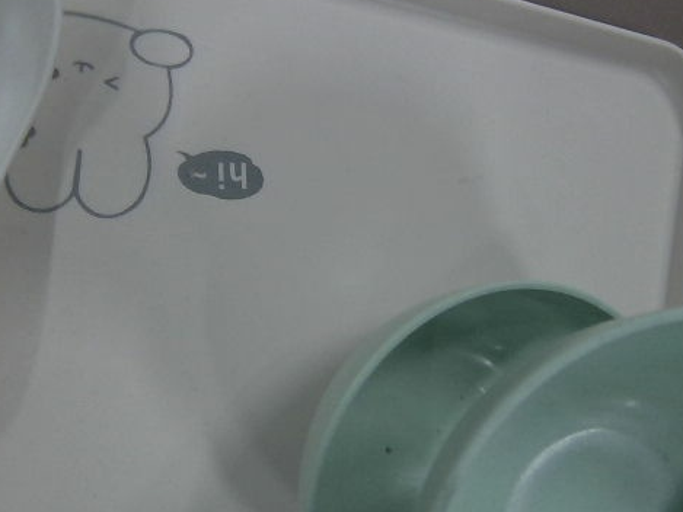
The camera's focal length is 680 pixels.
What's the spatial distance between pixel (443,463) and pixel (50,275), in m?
0.132 metres

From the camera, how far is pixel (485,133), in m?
0.261 metres

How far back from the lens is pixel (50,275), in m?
0.213 metres

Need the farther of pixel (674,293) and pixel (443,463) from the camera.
Pixel (674,293)

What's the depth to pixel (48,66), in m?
0.195 metres

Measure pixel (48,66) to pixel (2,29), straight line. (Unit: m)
0.015 metres

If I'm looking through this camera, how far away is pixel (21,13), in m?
0.190 metres

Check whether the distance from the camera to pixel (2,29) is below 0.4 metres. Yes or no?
Yes

